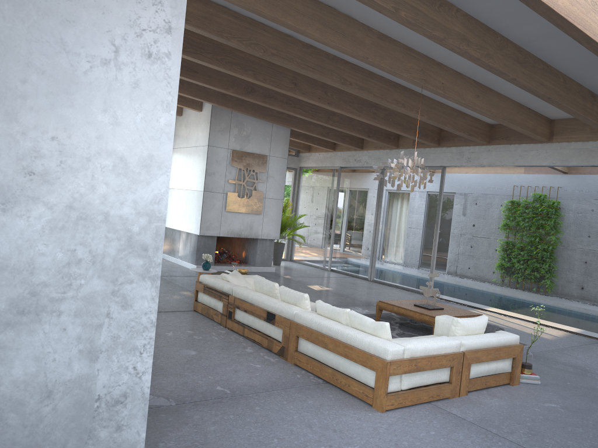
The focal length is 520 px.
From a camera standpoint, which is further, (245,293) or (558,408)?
(245,293)

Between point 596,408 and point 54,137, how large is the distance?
16.9 ft

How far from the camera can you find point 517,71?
6.16 metres

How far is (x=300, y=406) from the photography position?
13.6ft

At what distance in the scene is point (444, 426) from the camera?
13.2 feet

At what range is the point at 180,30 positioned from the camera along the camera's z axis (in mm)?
2042

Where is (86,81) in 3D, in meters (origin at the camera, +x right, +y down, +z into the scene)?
(-0.76, -0.51, 1.86)

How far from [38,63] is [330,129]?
1052 cm

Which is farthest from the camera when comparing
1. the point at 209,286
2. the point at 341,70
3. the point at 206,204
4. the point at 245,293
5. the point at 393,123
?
the point at 206,204

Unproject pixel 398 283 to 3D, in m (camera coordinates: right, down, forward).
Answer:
(2.24, 1.35, 11.65)

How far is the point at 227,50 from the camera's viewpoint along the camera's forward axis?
7.81 meters

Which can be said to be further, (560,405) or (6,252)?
(560,405)

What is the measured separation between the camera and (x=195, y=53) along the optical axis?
7.53 meters

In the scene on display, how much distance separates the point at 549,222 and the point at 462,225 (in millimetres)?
2760

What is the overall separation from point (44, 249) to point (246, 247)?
10613 mm

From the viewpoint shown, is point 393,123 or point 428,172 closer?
point 393,123

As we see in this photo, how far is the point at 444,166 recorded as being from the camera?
1073cm

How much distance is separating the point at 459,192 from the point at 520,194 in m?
2.05

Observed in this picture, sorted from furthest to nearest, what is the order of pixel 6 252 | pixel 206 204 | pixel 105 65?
1. pixel 206 204
2. pixel 105 65
3. pixel 6 252

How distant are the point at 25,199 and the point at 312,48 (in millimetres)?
6100

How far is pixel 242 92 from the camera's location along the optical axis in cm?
932

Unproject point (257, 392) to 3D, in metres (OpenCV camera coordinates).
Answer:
(-0.35, 1.42, 4.36)

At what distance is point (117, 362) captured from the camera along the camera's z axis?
2.01 metres
